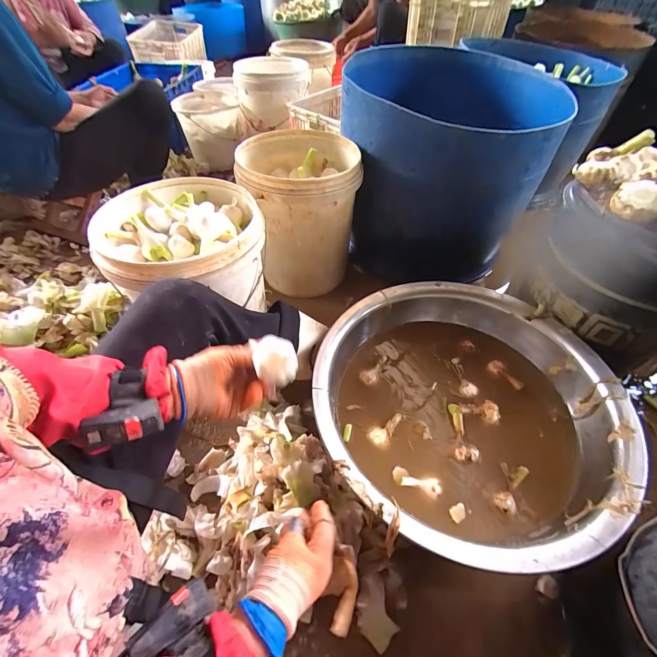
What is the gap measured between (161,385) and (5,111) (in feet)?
3.358

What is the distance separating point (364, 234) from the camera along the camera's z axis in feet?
3.585

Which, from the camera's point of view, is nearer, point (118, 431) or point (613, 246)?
point (118, 431)

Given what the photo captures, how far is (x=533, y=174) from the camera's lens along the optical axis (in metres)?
0.853

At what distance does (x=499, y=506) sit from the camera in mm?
576

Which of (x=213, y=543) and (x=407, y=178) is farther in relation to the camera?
(x=407, y=178)

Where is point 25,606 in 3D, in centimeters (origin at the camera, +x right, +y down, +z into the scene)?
(-18.3, 16.8, 20.3)

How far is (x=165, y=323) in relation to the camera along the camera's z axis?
19.34 inches

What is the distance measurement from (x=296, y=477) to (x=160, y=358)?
346mm

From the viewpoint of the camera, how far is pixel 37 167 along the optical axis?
0.960 metres

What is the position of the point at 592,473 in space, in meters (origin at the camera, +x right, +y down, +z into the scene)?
(0.499, 0.274, 0.635)

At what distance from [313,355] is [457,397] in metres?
0.322

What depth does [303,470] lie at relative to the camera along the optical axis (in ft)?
2.026

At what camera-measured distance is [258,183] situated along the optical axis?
788 millimetres

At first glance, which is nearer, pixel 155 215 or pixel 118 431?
pixel 118 431

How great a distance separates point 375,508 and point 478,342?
1.629 feet

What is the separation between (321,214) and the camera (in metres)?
0.817

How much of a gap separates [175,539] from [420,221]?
0.974 meters

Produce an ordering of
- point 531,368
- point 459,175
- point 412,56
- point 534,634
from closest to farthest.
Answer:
point 534,634 → point 531,368 → point 459,175 → point 412,56

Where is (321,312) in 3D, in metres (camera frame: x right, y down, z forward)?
(-0.023, -0.052, 1.065)

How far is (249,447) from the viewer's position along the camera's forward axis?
2.232ft

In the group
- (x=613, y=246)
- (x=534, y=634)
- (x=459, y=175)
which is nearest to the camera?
(x=534, y=634)

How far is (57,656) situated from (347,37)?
3.002 meters
